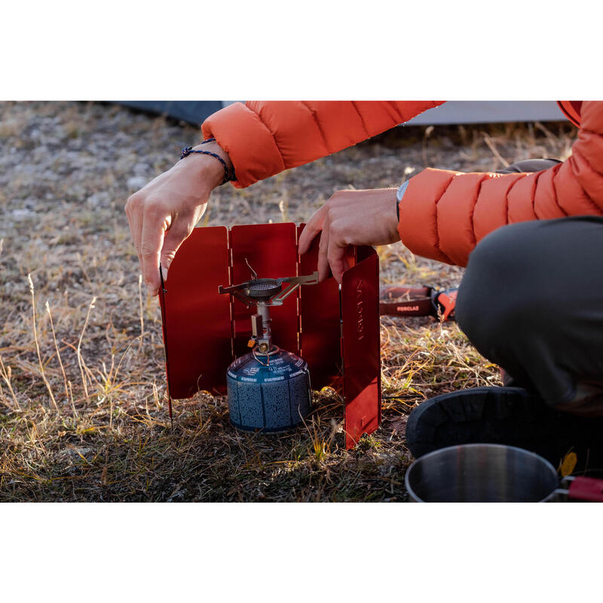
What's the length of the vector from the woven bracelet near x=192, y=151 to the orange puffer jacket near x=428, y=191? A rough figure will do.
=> 1 ft
